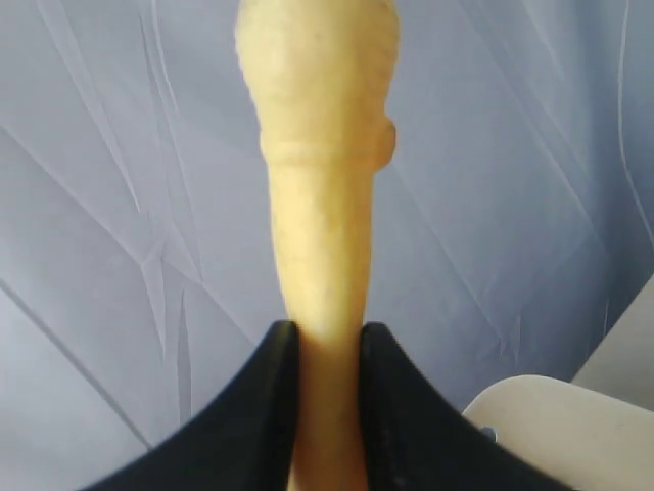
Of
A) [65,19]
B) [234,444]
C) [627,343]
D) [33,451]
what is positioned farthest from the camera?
[627,343]

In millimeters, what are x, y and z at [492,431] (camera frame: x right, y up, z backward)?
(151, -190, -461)

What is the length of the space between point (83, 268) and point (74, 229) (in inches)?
1.42

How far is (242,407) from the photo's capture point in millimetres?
80

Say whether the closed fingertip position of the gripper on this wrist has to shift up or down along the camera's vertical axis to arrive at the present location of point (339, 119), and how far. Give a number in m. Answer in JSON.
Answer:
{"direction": "up", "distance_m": 0.051}

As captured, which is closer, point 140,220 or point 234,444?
point 234,444

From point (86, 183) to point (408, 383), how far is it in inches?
16.83

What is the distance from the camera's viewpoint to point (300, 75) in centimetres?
9.2

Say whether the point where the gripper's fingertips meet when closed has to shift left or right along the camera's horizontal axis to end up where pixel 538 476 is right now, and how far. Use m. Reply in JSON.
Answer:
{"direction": "right", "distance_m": 0.024}

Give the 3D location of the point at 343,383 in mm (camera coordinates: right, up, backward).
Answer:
(4, -33, -105)

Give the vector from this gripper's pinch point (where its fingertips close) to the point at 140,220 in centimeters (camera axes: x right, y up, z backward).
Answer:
(-17.5, 3.4, -35.3)

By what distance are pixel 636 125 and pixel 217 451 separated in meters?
0.88

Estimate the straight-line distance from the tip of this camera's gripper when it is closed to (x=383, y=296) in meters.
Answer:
0.49

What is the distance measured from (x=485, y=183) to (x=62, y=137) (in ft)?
1.59

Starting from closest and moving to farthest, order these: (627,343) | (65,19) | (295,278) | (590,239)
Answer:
(295,278) < (65,19) < (627,343) < (590,239)

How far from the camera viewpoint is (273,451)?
76 millimetres

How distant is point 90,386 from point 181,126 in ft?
0.83

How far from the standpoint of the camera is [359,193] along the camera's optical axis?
0.335 feet

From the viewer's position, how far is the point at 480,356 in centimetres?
69.3

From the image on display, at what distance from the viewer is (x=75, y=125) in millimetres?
435

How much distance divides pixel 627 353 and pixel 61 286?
0.62 metres

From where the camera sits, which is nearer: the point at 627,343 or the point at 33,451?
the point at 33,451

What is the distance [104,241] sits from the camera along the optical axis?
18.10 inches

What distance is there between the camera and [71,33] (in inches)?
16.58

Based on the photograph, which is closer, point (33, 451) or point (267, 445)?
point (267, 445)

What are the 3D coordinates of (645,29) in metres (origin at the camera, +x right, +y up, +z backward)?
(0.472, 0.286, -0.751)

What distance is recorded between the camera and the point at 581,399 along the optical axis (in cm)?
41.3
